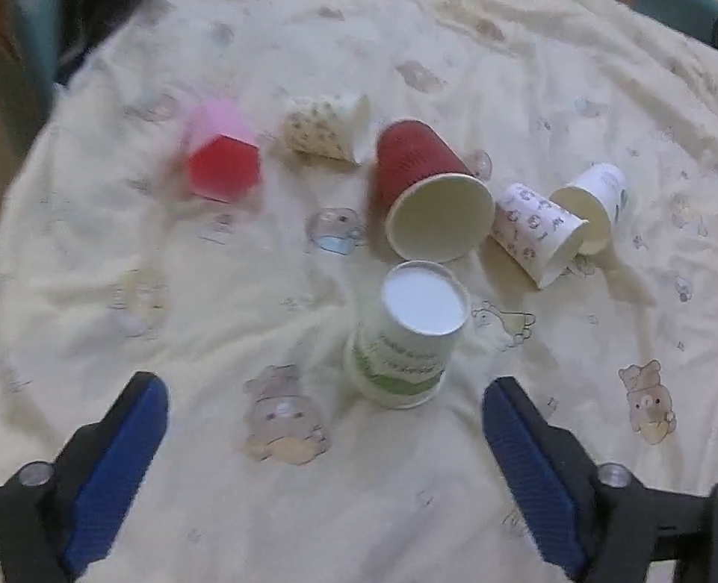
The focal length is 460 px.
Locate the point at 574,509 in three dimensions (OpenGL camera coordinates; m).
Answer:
(0.035, -0.036, -0.063)

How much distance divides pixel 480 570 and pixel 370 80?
1.674 feet

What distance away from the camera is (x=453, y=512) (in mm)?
250

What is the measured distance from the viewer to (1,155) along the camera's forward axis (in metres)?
0.613

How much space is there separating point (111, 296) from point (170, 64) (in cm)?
29.9

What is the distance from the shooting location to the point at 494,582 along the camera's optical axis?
223 millimetres

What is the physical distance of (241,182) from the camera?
376 millimetres

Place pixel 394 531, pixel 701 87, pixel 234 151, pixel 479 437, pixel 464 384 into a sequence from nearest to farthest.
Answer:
pixel 394 531
pixel 479 437
pixel 464 384
pixel 234 151
pixel 701 87

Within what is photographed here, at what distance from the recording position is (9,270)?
255mm

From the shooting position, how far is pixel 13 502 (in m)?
0.060

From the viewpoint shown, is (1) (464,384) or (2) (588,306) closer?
(1) (464,384)

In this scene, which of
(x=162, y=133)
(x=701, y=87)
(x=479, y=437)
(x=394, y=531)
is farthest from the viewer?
(x=701, y=87)

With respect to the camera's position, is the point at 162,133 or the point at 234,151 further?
the point at 162,133

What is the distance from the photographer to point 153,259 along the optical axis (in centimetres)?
33.3

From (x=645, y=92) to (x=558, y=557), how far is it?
75.9cm

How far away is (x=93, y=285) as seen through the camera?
0.949 feet

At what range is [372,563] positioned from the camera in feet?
0.726

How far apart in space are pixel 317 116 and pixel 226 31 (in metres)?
0.268

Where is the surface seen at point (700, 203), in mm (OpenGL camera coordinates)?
(436, 100, -458)

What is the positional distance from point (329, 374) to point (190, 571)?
15.6 centimetres

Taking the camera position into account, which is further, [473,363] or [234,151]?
[234,151]

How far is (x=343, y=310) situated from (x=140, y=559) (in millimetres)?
218

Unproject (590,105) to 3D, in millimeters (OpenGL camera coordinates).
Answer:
(334, 255, -556)
